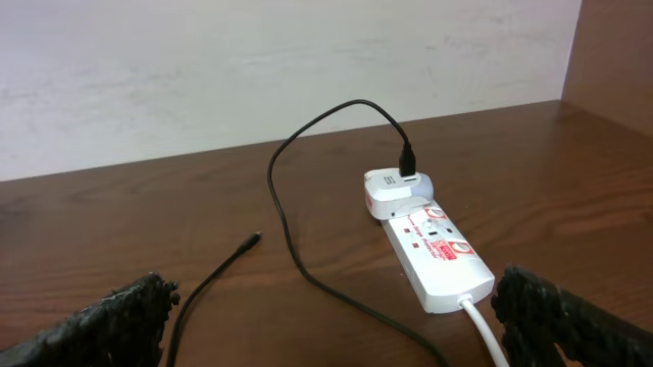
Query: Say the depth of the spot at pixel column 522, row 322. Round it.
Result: Approximately 8 cm.
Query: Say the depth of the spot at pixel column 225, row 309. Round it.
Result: Approximately 30 cm.
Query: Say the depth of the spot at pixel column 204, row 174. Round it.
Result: Approximately 54 cm.
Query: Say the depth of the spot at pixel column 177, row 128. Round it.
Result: Approximately 58 cm.
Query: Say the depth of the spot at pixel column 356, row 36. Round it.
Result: Approximately 55 cm.
